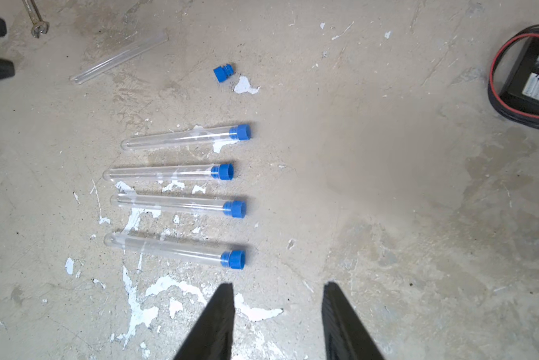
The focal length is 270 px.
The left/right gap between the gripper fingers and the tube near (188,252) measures 0.091 m left.
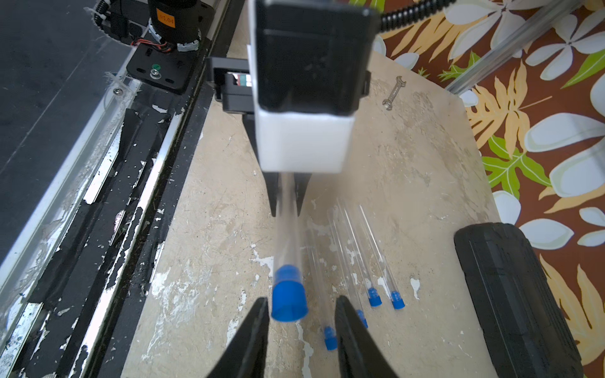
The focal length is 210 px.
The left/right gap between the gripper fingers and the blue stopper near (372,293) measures 0.103 m right.
